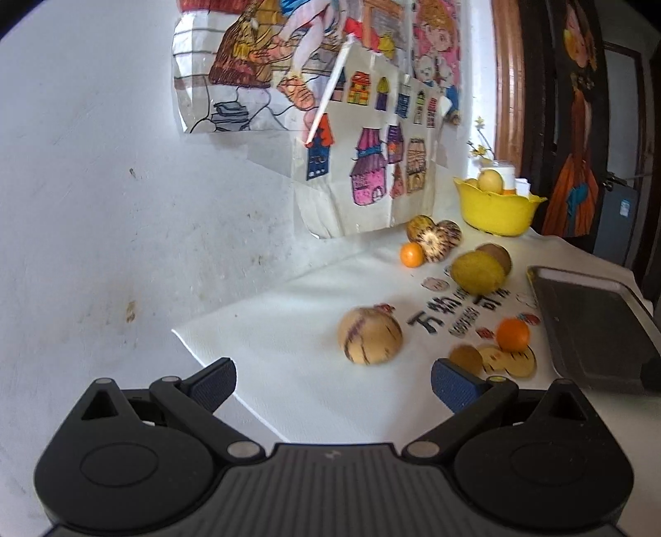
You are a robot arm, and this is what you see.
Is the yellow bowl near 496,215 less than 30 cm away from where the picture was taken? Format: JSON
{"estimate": false}

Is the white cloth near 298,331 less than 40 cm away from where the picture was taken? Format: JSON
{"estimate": true}

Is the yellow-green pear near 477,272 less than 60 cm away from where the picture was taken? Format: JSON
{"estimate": true}

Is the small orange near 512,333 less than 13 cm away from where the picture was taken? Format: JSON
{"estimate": false}

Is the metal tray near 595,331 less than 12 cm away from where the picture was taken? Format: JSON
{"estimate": false}

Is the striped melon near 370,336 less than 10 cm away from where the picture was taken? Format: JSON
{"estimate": false}

